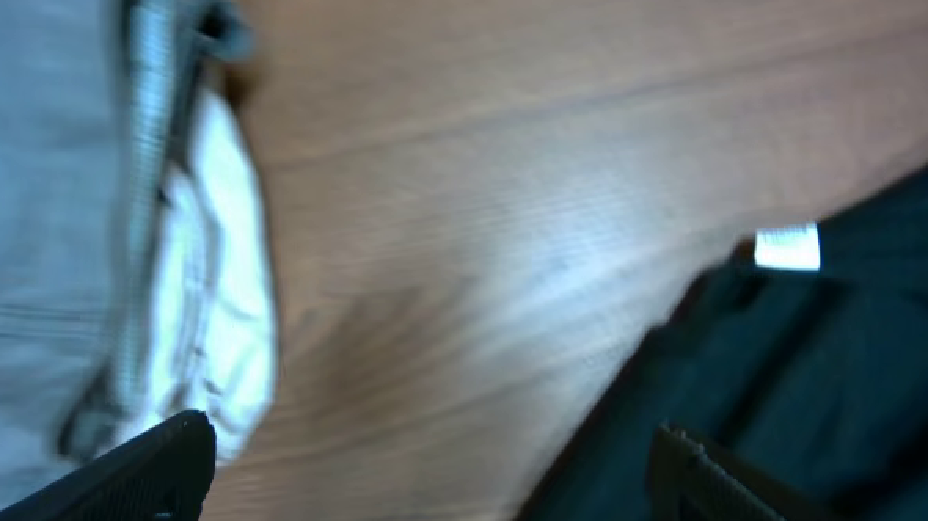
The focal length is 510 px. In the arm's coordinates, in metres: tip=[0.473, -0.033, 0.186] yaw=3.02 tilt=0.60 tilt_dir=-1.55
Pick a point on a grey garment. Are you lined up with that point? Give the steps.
Grey garment: pixel (24, 196)
Where the gripper would land if it went straight down: (464, 367)
Gap right in the image: about -0.184 m
Gap up in the image: about 0.075 m
Image right, in the arm's axes = (cos(yaw), sin(yaw)) = (cos(3.02), sin(3.02)) = (-0.993, 0.121)
Image up, in the arm's axes = (-sin(yaw), cos(yaw)) = (-0.121, -0.993)
Move = gap right * image right + gap up * image up = -0.184 * (-0.993, 0.121) + 0.075 * (-0.121, -0.993) = (0.174, -0.097) m
New position = tip + move = (0.473, -0.033) + (0.174, -0.097) = (0.647, -0.130) m
Distance to move = sqrt(0.174^2 + (-0.097)^2) = 0.199 m
Lined up (within 0.02 m)? 0.199 >= 0.02, so no
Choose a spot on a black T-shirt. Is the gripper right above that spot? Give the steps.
Black T-shirt: pixel (778, 338)
Where the gripper would land if it went straight down: (464, 367)
Gap right in the image: about 0.156 m
Gap up in the image: about 0.018 m
Image right, in the arm's axes = (cos(yaw), sin(yaw)) = (cos(3.02), sin(3.02)) = (-0.993, 0.121)
Image up, in the arm's axes = (-sin(yaw), cos(yaw)) = (-0.121, -0.993)
Move = gap right * image right + gap up * image up = 0.156 * (-0.993, 0.121) + 0.018 * (-0.121, -0.993) = (-0.157, 0.001) m
New position = tip + move = (0.473, -0.033) + (-0.157, 0.001) = (0.316, -0.032) m
Distance to move = sqrt((-0.157)^2 + 0.001^2) = 0.157 m
Lined up (within 0.02 m)? 0.157 >= 0.02, so no
